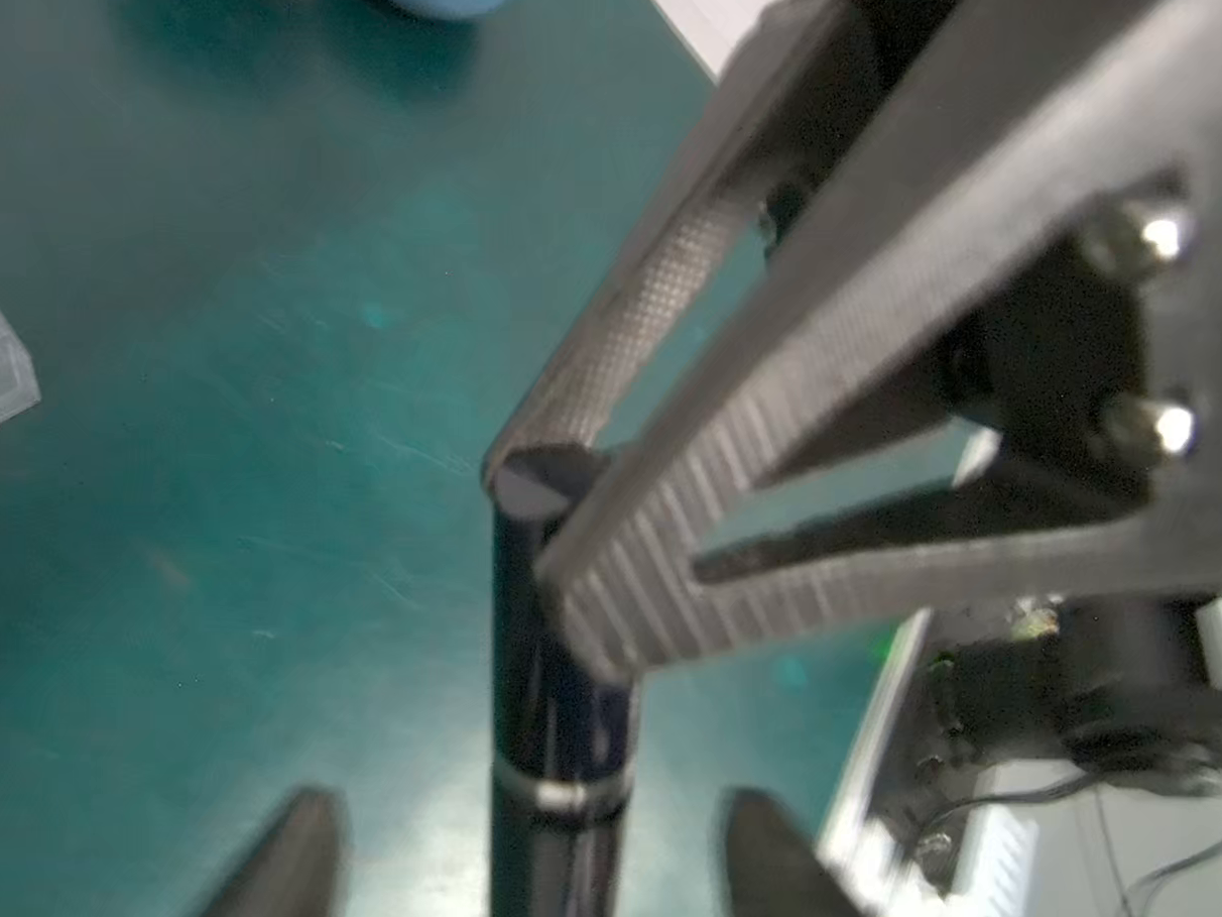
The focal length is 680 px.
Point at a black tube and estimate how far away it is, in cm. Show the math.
Position in the image: (566, 733)
Edge pixels: (495, 732), (635, 732)
Size in pixels = 635 - 495 = 140 px
Physical size ≈ 1.9 cm
Distance from the camera = focal length * physical size / size in pixels = 680 * 1.9 / 140 = 9.2 cm
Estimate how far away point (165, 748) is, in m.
0.23
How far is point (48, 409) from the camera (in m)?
0.24
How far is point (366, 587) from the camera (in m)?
0.28
